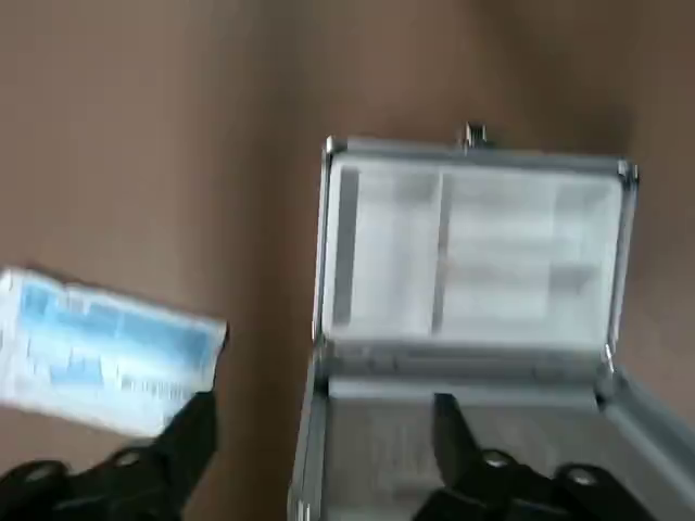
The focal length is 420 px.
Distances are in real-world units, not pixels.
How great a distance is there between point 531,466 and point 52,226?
0.49 meters

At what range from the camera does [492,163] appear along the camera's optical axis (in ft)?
1.07

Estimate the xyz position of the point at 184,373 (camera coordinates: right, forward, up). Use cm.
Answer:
(-17.7, 45.0, -11.5)

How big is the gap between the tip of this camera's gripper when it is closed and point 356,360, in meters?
0.18

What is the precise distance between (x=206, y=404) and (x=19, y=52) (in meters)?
0.47

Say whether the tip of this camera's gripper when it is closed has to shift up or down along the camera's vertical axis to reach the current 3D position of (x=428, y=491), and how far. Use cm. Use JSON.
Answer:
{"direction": "down", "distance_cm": 8.5}

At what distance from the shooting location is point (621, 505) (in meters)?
0.08

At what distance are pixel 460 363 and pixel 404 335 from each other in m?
0.05

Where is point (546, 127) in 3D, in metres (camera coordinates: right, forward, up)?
(0.207, 0.438, 0.146)

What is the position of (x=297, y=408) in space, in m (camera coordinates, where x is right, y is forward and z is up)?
(-0.058, 0.469, -0.159)

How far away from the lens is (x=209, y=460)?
0.454 ft

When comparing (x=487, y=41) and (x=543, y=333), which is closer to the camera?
(x=543, y=333)

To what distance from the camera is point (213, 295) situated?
45.1 cm

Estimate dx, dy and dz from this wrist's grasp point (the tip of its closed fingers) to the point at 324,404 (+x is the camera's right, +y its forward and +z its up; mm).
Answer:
(-11, 159, -53)

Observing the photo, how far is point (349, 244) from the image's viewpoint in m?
0.34

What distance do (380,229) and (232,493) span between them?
0.36 meters

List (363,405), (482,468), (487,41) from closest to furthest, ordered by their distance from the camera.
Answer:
1. (482,468)
2. (363,405)
3. (487,41)

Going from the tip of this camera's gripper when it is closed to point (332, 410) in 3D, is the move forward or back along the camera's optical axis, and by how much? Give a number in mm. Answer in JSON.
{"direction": "forward", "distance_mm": 155}

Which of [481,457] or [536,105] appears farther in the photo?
[536,105]

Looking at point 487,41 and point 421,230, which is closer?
point 421,230

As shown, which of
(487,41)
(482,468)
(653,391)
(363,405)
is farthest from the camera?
(653,391)

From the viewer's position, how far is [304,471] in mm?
237

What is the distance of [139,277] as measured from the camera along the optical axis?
44.7cm

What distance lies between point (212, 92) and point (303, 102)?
9.3 cm

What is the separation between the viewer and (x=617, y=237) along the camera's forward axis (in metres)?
0.33

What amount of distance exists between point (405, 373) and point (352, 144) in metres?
0.18

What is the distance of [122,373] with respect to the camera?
446 mm
